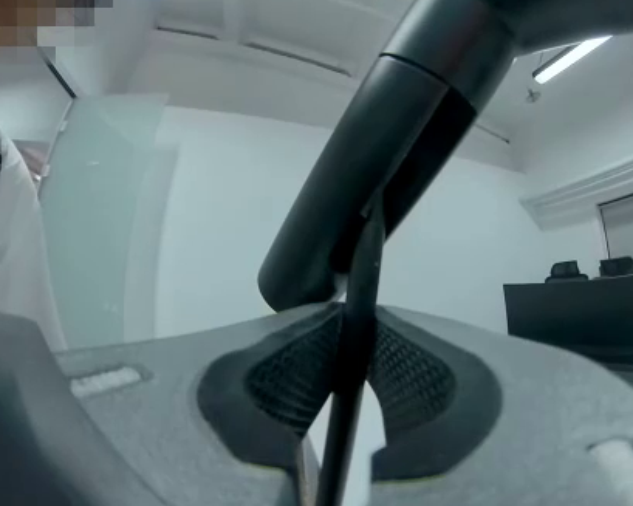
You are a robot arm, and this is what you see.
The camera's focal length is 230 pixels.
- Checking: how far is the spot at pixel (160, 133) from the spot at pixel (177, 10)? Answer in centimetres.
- about 163.9 cm
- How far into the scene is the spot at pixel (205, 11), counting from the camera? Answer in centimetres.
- about 158.5 cm
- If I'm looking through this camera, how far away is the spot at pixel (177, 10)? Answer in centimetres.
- about 153.0 cm
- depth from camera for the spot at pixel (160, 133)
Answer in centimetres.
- about 160.5 cm
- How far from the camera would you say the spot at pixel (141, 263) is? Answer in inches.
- about 60.3 in
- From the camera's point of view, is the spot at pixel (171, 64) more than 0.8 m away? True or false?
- true
